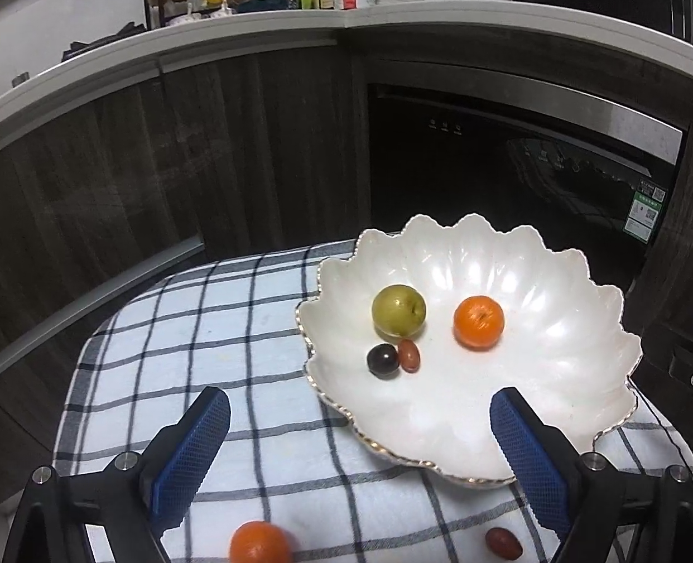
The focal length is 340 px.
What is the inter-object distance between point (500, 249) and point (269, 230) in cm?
50.8

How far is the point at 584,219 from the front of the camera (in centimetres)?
42.2

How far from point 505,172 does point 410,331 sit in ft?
1.216

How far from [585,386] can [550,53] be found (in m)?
0.433

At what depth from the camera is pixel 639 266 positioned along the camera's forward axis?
1.208ft

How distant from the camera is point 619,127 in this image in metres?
0.311

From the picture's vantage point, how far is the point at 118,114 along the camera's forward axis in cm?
40.5

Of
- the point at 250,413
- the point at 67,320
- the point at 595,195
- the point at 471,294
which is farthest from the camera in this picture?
the point at 67,320

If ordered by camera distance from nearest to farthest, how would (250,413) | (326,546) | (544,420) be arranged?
(326,546), (544,420), (250,413)

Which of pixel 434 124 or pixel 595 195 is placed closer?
pixel 595 195

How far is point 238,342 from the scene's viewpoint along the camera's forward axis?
329mm

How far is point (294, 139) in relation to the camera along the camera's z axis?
0.651m

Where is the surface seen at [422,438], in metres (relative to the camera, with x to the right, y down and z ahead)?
(0.055, 0.114, 0.227)

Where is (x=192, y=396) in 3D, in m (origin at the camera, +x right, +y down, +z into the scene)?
(-0.142, 0.103, 0.278)

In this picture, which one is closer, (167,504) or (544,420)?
(167,504)

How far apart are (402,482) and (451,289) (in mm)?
208

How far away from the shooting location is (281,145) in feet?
2.092

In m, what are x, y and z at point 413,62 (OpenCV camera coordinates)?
(0.119, -0.406, 0.530)

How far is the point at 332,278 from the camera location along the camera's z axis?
311mm

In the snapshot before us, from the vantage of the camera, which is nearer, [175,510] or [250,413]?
[175,510]

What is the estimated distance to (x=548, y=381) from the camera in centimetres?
25.3

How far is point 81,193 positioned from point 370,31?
610mm

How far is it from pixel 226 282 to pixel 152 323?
106 mm
